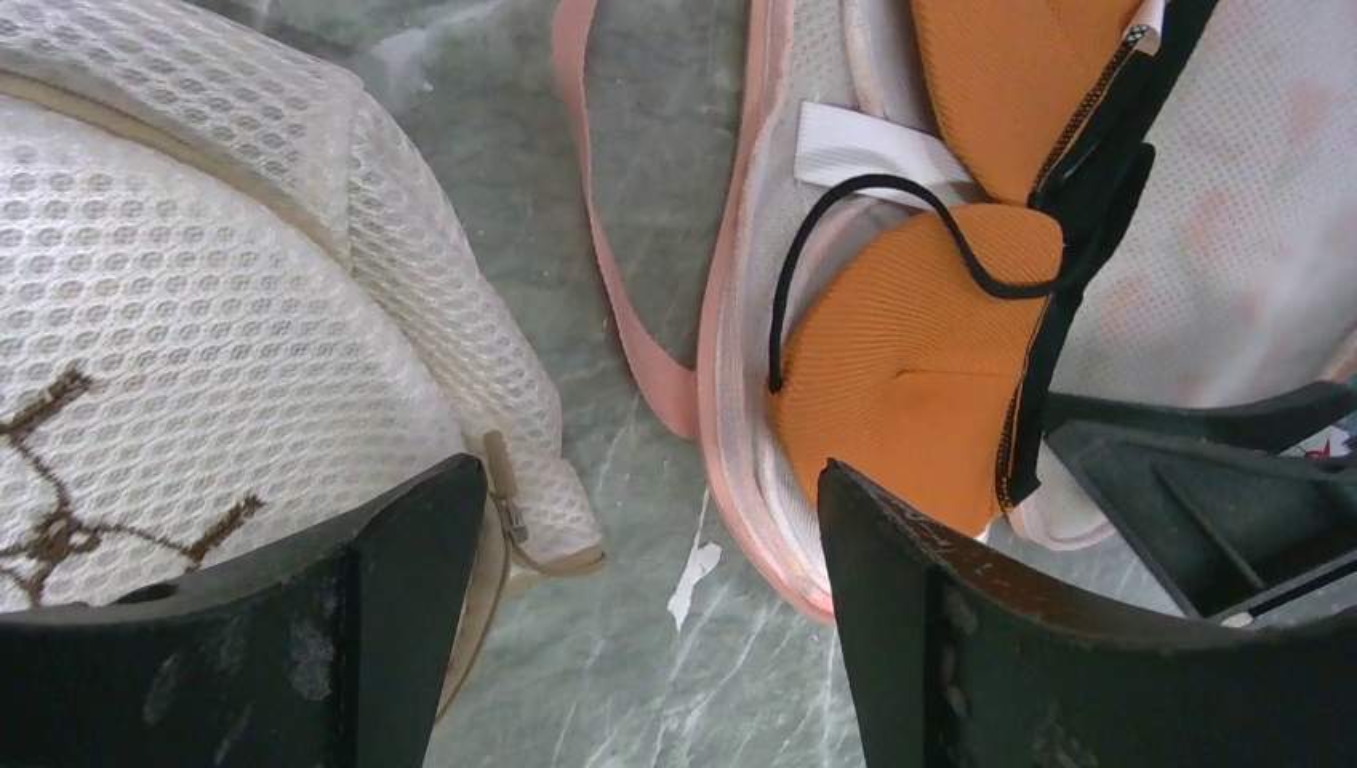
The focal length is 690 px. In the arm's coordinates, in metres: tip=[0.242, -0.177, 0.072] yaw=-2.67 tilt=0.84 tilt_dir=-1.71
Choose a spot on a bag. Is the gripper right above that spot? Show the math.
Bag: at (266, 351)
Where the gripper would land: (565, 419)
Error right in the image ≈ -0.068 m
Error up in the image ≈ 0.027 m
Image right, in the arm's axes = (cos(yaw), sin(yaw)) = (cos(-2.67), sin(-2.67)) = (-0.891, -0.454)
Image up, in the arm's axes = (-sin(yaw), cos(yaw)) = (0.454, -0.891)
Move = error right * image right + error up * image up = -0.068 * (-0.891, -0.454) + 0.027 * (0.454, -0.891) = (0.073, 0.007) m
New position = tip + move = (0.242, -0.177) + (0.073, 0.007) = (0.315, -0.170) m
Distance to move = sqrt(0.073^2 + 0.007^2) = 0.073 m
Lined up (within 0.02 m)? 0.073 >= 0.02, so no
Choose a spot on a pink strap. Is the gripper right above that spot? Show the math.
Pink strap: at (666, 383)
Where the gripper would land: (565, 419)
Error right in the image ≈ 0.036 m
Error up in the image ≈ 0.005 m
Image right, in the arm's axes = (cos(yaw), sin(yaw)) = (cos(-2.67), sin(-2.67)) = (-0.891, -0.454)
Image up, in the arm's axes = (-sin(yaw), cos(yaw)) = (0.454, -0.891)
Move = error right * image right + error up * image up = 0.036 * (-0.891, -0.454) + 0.005 * (0.454, -0.891) = (-0.030, -0.021) m
New position = tip + move = (0.242, -0.177) + (-0.030, -0.021) = (0.212, -0.198) m
Distance to move = sqrt((-0.030)^2 + (-0.021)^2) = 0.037 m
Lined up (within 0.02 m)? 0.037 >= 0.02, so no
